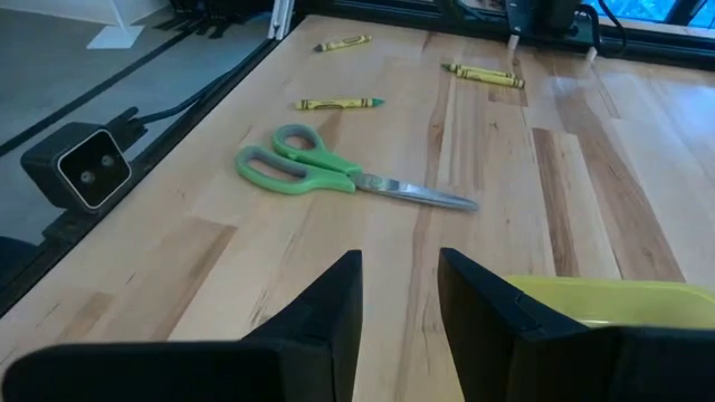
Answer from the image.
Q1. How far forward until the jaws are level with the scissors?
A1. approx. 7.2 inches

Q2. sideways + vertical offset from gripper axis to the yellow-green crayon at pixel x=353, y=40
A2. left: 1.0 inches; up: 3.4 inches

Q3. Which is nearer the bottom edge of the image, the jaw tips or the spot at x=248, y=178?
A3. the jaw tips

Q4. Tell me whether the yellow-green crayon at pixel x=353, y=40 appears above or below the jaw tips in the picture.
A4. above

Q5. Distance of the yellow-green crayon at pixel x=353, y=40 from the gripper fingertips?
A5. approx. 17.2 inches

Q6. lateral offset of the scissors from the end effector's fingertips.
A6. left: 1.7 inches

